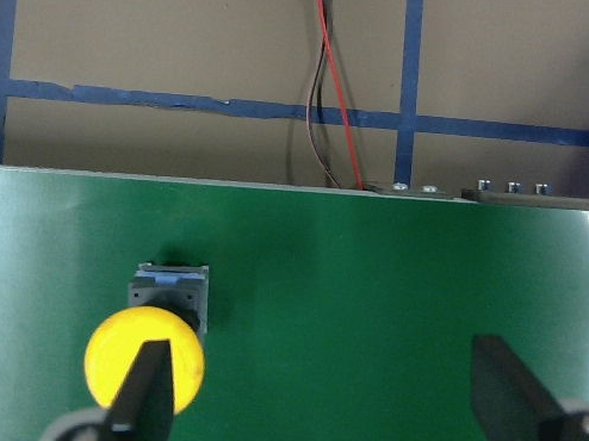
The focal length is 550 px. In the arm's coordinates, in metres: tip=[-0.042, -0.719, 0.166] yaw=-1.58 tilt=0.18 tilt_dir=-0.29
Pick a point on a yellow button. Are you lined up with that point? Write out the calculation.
Yellow button: at (115, 345)
Spot straight below the gripper: (294, 292)
Offset right in the picture ≈ -0.069 m
Offset up in the picture ≈ -0.007 m
Picture right, in the arm's axes = (cos(yaw), sin(yaw)) = (cos(-1.58), sin(-1.58)) = (-0.009, -1.000)
Picture up, in the arm's axes = (-sin(yaw), cos(yaw)) = (1.000, -0.009)
Move = offset right × picture right + offset up × picture up = -0.069 × (-0.009, -1.000) + (-0.007) × (1.000, -0.009) = (-0.006, 0.069) m
Target = tip + move = (-0.042, -0.719) + (-0.006, 0.069) = (-0.048, -0.650) m
Length of the move = √((-0.006)² + 0.069²) = 0.069 m
Lined up (within 0.02 m)? 0.069 ≥ 0.02, so no
